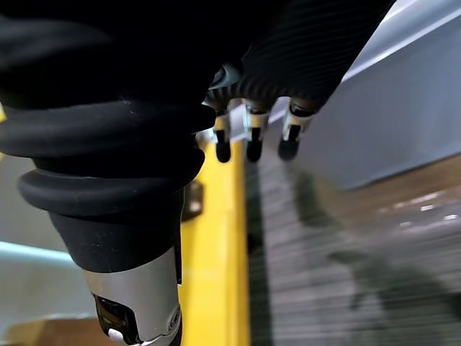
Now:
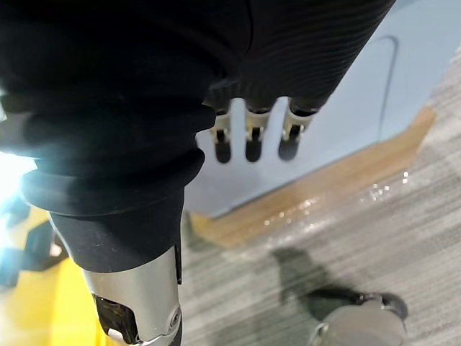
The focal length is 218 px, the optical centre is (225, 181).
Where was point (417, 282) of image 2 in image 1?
out of view
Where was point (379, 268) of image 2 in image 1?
out of view
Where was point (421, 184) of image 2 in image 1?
out of view
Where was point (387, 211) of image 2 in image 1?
out of view
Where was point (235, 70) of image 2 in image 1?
on the gripper
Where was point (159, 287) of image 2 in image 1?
on the gripper
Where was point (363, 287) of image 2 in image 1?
out of view
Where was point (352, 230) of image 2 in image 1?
out of view
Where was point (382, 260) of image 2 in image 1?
out of view
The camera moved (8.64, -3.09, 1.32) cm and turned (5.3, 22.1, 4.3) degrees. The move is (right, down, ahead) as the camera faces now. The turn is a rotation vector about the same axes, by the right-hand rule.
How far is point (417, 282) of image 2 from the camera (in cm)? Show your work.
In image 1: out of view, so can't triangulate
Estimated depth ≈ 41.6 cm
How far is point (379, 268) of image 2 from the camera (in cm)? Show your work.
In image 1: out of view, so can't triangulate
Estimated depth ≈ 44.3 cm
